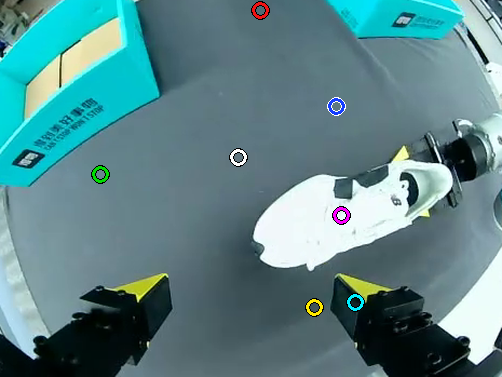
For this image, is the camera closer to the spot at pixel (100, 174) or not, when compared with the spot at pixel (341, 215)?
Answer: no
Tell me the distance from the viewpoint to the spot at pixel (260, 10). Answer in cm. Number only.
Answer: 35.6
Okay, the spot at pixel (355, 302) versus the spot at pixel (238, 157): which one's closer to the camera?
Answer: spot at pixel (355, 302)
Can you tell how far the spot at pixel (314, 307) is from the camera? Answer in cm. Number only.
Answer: 31.6
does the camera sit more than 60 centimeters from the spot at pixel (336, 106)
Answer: no
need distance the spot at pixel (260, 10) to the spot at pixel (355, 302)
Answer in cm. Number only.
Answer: 49.3
